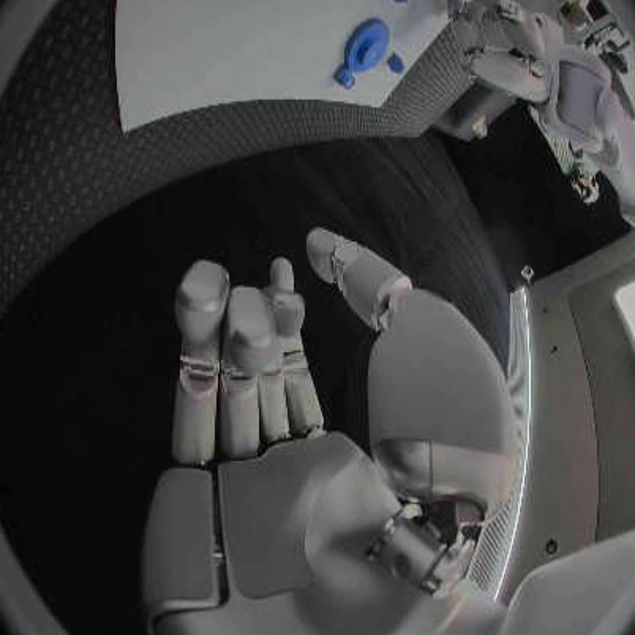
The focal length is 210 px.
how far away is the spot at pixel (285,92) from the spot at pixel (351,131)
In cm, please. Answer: 21.3 cm
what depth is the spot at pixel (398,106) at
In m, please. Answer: 0.347 m
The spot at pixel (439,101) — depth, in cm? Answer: 41.8 cm
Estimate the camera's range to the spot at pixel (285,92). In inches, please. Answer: 7.1 in
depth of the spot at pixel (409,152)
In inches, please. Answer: 57.1 in
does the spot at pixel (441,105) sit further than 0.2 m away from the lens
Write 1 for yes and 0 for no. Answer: 1
